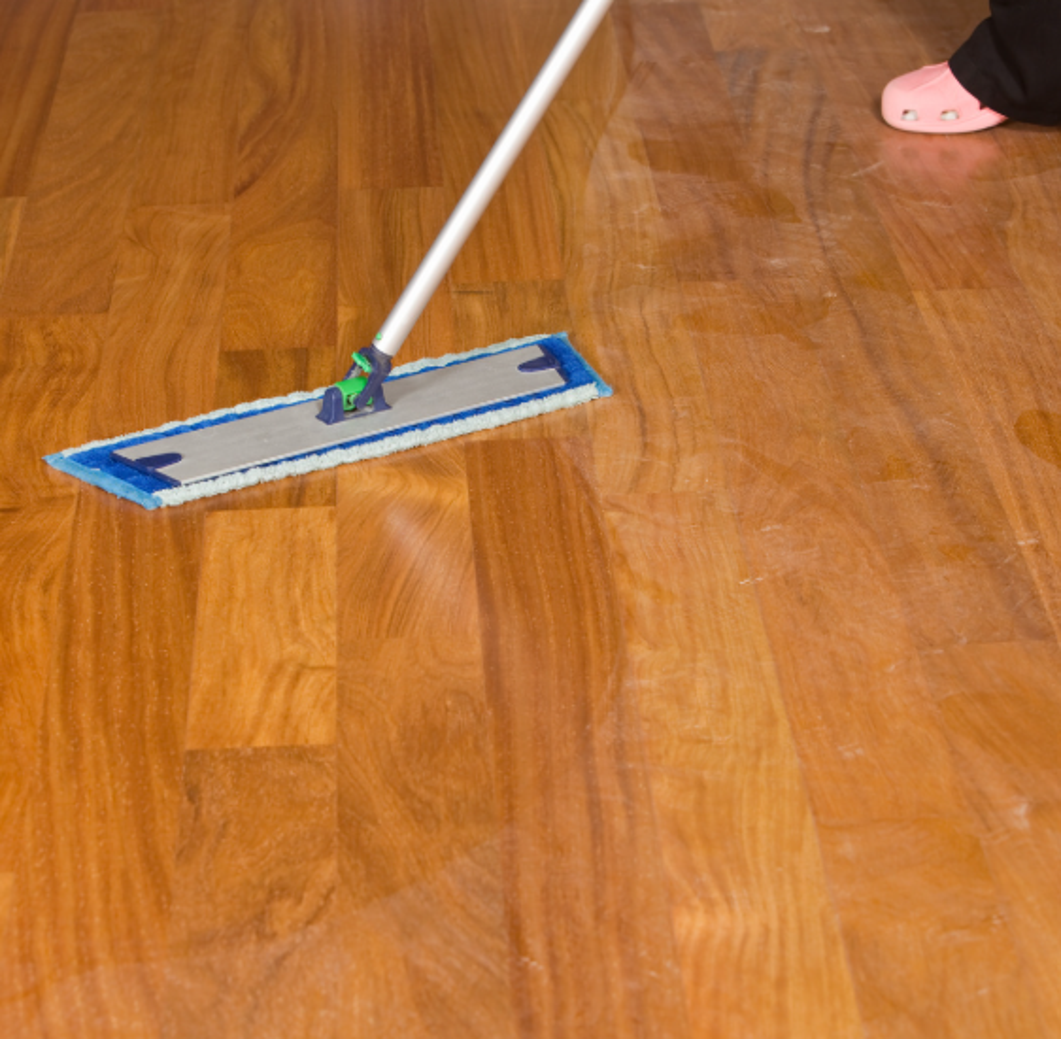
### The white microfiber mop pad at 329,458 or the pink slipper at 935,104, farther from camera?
The pink slipper, it's more distant.

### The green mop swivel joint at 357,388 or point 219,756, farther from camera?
The green mop swivel joint at 357,388, it's more distant.

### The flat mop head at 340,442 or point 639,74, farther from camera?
Point 639,74, it's more distant.

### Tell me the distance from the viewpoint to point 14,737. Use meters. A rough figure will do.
About 1.45 meters.

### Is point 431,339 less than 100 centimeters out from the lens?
Nope.

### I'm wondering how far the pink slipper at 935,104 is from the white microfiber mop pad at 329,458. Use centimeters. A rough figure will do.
Roughly 81 centimeters.

